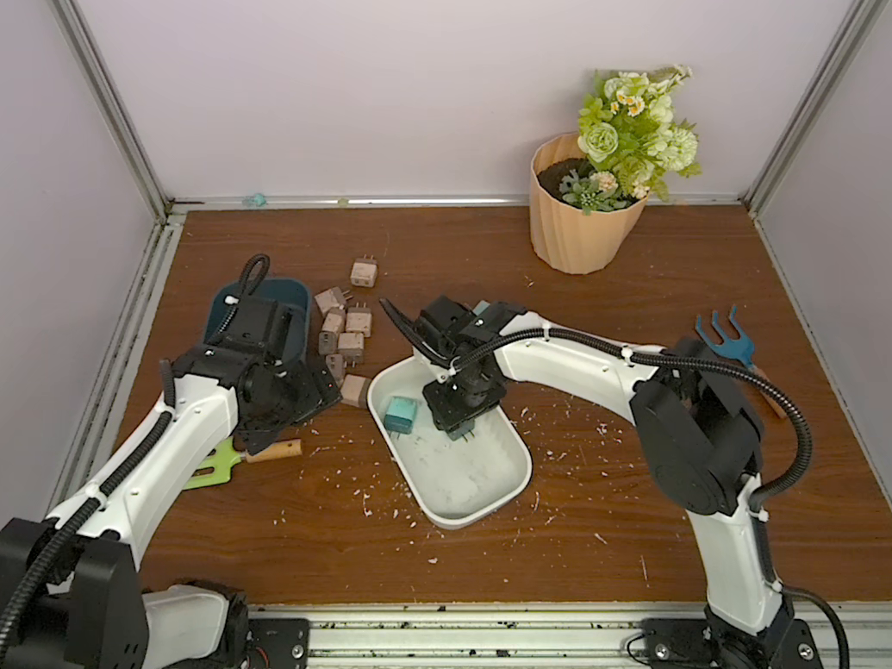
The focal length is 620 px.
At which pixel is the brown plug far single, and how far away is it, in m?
(363, 271), 1.108 m
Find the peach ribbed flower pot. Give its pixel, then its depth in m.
(567, 237), 1.034 m
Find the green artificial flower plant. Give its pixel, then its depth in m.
(632, 142), 0.934 m
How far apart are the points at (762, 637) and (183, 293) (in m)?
0.963
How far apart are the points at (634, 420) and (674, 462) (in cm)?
4.7
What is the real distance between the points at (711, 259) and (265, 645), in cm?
92.8
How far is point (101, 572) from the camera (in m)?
0.406
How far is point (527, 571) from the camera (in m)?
0.812
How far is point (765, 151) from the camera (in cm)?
115.2
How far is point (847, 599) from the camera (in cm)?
79.5
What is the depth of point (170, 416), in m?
0.537
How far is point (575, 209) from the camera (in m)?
0.978
